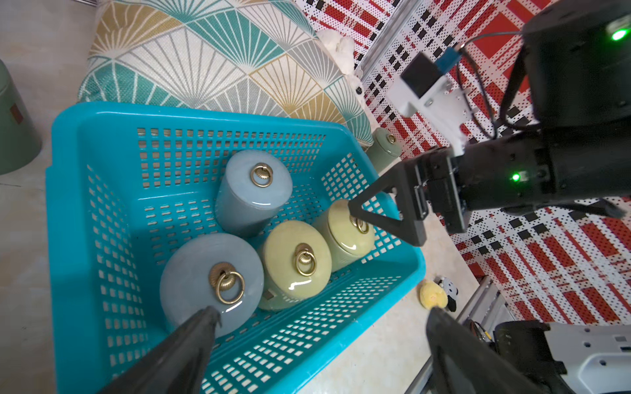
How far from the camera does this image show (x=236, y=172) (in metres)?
0.244

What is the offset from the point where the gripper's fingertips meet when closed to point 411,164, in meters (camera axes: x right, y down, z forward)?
(0.075, -0.073, 0.081)

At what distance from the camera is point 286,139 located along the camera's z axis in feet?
1.075

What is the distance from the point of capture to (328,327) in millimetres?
221

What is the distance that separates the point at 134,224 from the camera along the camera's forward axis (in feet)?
0.808

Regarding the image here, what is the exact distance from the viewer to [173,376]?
7.4 cm

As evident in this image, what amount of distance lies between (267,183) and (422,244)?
168mm

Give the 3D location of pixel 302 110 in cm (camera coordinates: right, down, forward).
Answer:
(-2.3, -11.9, 33.2)

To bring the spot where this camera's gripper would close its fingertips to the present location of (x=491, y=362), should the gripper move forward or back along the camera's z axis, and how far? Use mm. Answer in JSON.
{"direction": "back", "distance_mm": 33}

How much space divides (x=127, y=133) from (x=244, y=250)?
0.151 metres

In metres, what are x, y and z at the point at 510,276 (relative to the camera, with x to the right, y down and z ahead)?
(0.511, 0.203, 0.584)

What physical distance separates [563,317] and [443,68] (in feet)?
2.252

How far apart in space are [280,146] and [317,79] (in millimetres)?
112

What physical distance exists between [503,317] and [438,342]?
0.663 meters

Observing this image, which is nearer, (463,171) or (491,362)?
(491,362)

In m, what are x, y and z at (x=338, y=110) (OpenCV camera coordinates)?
(0.035, -0.133, 0.376)

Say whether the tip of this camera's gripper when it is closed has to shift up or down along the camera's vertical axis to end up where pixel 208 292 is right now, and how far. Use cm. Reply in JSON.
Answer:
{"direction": "down", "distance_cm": 2.0}

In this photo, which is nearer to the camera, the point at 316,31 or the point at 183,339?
the point at 183,339

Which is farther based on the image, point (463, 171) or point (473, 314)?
point (473, 314)

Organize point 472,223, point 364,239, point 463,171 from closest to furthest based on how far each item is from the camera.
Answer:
point 463,171, point 364,239, point 472,223

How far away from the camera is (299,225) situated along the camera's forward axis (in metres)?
0.253

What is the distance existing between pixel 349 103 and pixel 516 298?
650 mm

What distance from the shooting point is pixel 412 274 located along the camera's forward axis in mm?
295

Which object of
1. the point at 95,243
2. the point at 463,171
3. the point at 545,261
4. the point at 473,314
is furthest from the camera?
the point at 545,261

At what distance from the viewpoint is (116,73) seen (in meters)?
0.192

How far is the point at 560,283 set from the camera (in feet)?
1.694

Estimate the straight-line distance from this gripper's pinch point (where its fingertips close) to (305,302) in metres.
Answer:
0.229
